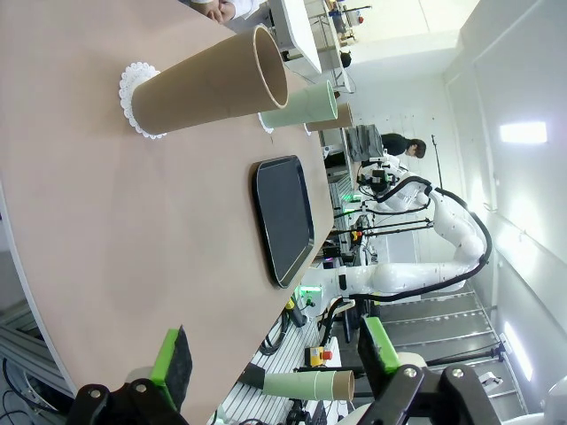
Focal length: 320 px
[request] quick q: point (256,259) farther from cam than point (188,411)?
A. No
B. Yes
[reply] B
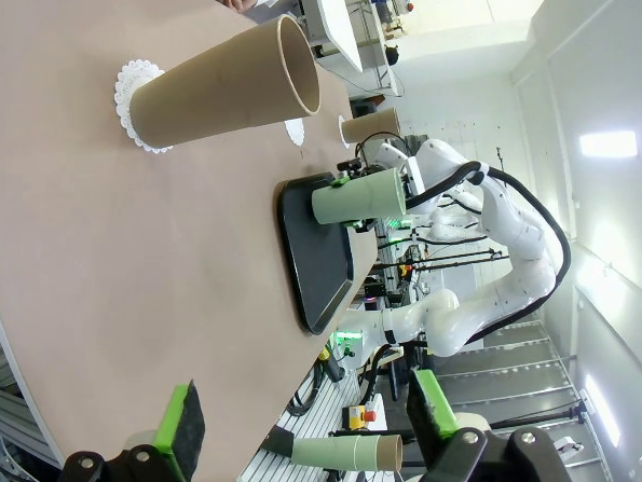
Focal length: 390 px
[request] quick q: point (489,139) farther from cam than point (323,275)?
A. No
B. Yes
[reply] B
